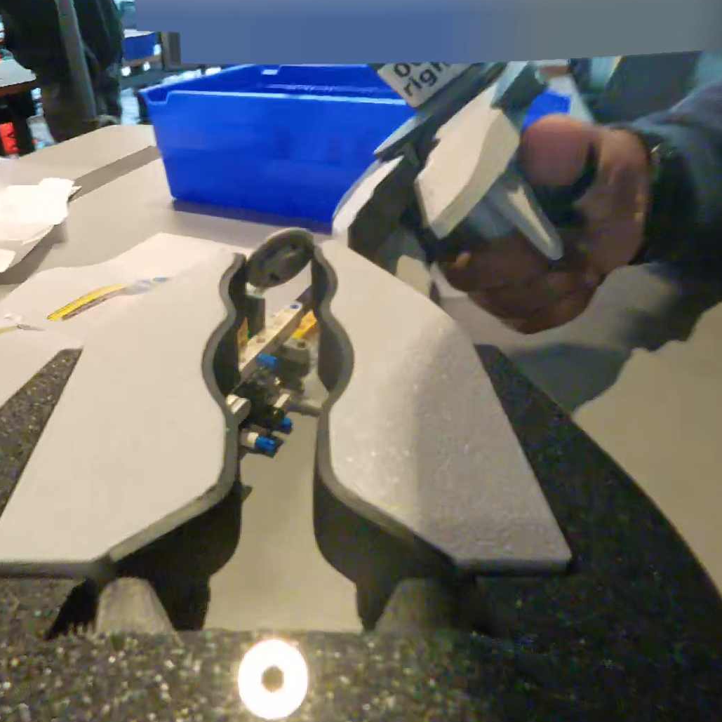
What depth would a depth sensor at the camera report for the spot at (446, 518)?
Approx. 7.3 cm
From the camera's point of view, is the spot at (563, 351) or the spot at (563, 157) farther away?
The spot at (563, 351)
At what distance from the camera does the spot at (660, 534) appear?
Approx. 7.5 cm
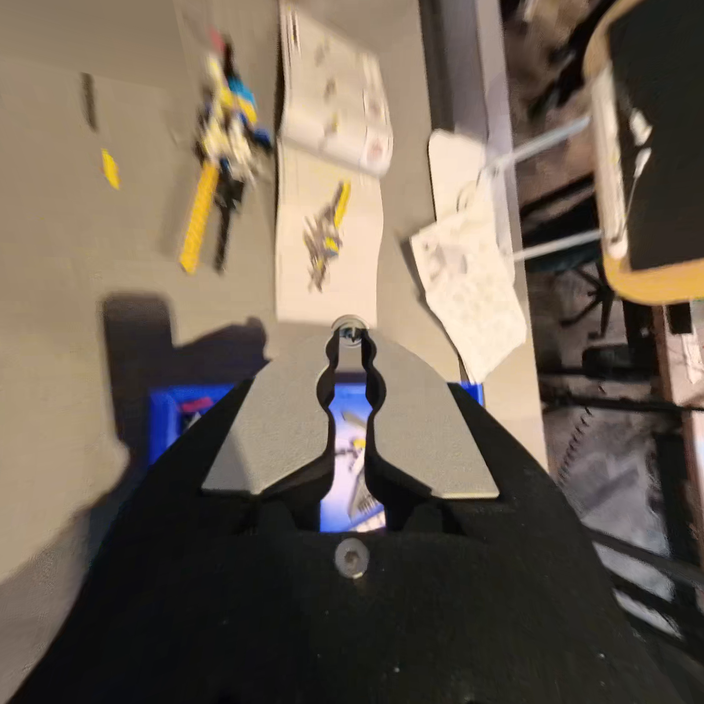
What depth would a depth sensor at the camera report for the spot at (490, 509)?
Approx. 6.2 cm
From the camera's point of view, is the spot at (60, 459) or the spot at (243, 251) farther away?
The spot at (243, 251)
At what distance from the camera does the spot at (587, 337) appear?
Approx. 223.0 cm
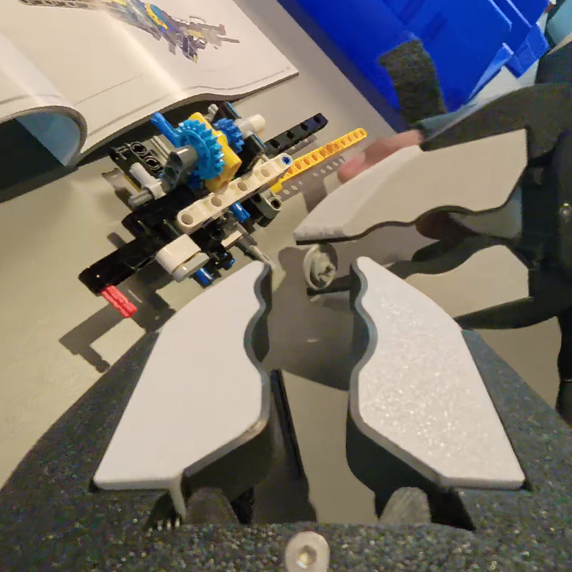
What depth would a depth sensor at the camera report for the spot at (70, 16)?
Approx. 19.6 cm
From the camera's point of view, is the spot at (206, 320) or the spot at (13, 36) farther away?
The spot at (13, 36)
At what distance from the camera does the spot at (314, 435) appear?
Approx. 17.8 cm
